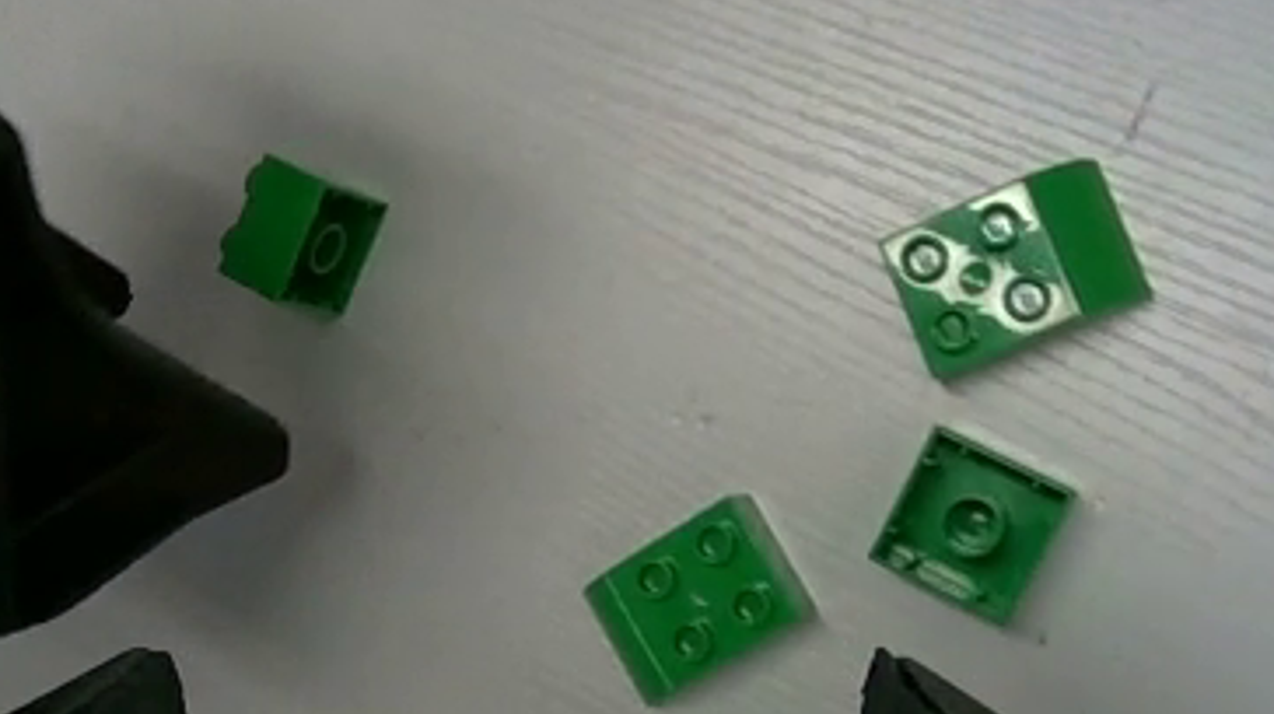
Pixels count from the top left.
(1) Is the x-value of the small green lego at (x=971, y=530) larger than that of the small green plastic brick at (x=712, y=589) in the image? Format: JSON
Solution: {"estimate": "yes"}
(2) Turn the picture upside down. Is the small green lego at (x=971, y=530) now to the right or left of the small green plastic brick at (x=712, y=589)? Format: JSON
Solution: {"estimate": "left"}
